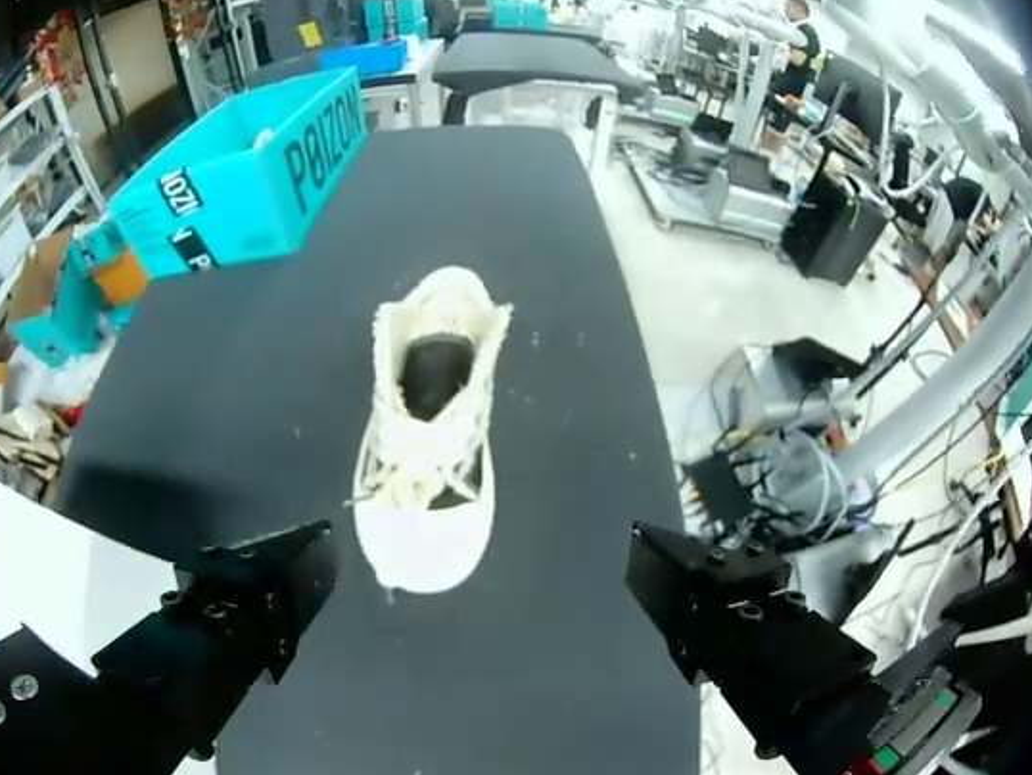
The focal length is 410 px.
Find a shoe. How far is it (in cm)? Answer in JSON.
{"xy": [422, 478], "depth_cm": 23.8}
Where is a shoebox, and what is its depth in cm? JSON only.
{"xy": [234, 190], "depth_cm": 36.0}
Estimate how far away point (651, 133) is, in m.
2.449
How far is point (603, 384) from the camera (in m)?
0.353
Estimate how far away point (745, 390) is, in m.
0.868
